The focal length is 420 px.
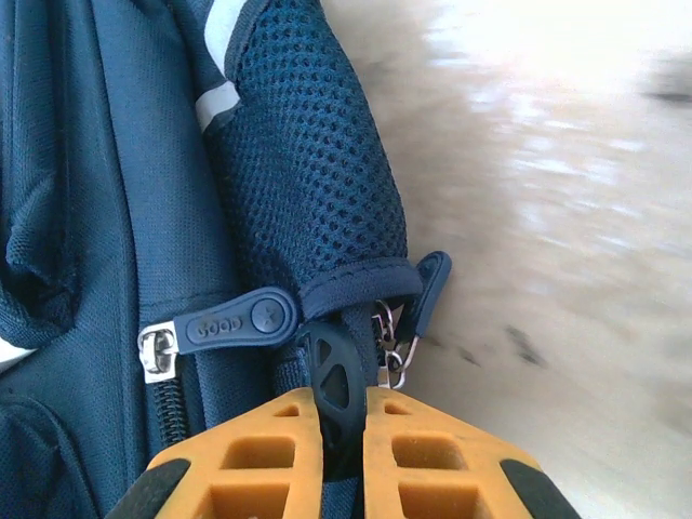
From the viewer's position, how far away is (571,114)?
107 mm

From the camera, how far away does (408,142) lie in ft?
0.45

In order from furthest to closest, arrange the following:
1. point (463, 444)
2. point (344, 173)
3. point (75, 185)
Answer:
point (75, 185) > point (344, 173) > point (463, 444)

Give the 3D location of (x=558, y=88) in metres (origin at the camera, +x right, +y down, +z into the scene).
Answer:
(0.055, -0.045, 0.110)

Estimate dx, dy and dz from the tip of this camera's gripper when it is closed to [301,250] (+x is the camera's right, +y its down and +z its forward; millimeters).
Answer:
(-12, -38, 8)

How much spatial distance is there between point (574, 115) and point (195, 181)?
0.10 m

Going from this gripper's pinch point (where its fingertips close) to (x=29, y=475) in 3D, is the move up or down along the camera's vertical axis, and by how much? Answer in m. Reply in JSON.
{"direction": "down", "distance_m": 0.029}

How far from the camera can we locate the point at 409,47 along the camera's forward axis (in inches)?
5.53

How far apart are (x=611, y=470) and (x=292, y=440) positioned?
75 mm

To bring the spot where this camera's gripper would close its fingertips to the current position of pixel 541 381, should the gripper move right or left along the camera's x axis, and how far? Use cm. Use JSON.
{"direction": "right", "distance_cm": 4.7}

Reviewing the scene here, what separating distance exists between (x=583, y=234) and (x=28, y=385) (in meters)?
0.17

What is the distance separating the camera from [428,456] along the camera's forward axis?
0.238ft

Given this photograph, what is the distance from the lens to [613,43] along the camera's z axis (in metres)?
0.10

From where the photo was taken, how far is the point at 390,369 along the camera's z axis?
0.354 ft

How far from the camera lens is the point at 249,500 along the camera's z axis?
0.06 meters

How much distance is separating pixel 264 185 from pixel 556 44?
86 millimetres

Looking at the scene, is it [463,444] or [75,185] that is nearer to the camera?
[463,444]

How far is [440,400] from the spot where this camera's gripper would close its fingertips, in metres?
0.04

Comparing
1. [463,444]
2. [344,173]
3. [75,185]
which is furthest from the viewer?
[75,185]

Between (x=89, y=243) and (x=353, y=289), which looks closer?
(x=353, y=289)

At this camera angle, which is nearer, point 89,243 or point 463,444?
point 463,444

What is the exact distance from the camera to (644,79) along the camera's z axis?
98mm

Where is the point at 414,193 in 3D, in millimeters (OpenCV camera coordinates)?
(21, -21, 134)

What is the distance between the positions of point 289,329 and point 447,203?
6.3 cm

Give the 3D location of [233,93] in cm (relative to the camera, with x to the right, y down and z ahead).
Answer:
(-3.4, -4.9, 12.5)

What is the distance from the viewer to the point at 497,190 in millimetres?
117
